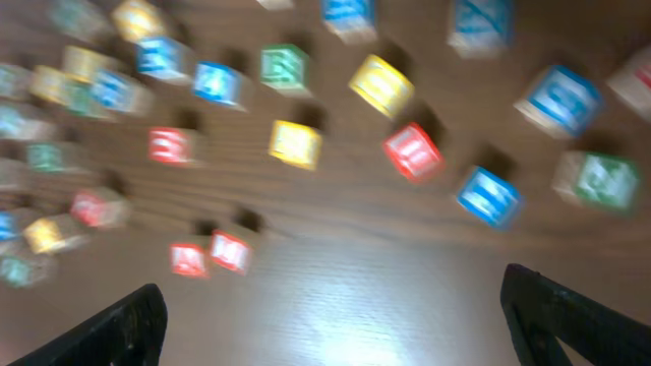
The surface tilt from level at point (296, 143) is 2°.
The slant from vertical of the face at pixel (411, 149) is 89°.
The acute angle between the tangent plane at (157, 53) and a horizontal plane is 3°.
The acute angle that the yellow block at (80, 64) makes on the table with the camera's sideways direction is 15°.
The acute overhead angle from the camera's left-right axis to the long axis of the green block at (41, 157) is 1°.
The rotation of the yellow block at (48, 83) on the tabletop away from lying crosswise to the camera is 11°.
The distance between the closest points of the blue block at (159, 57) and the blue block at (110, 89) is 0.022 m.
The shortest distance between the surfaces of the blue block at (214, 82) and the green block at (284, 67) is 0.026 m.
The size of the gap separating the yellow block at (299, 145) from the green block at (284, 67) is 0.027 m.
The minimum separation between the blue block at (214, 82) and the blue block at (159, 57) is 0.026 m.
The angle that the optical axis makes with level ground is 75°.
